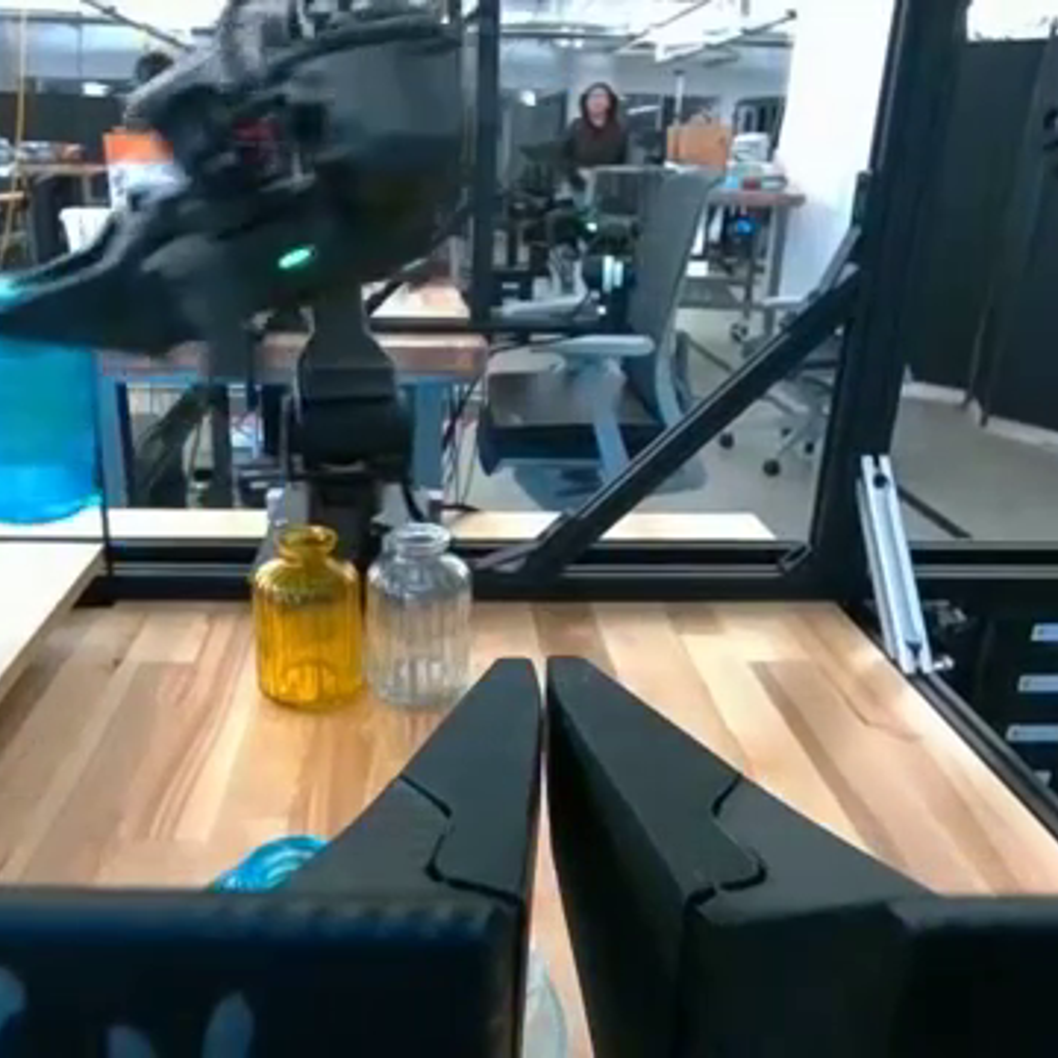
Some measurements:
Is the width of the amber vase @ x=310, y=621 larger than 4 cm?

Yes.

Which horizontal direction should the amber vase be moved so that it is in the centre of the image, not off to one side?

Right.

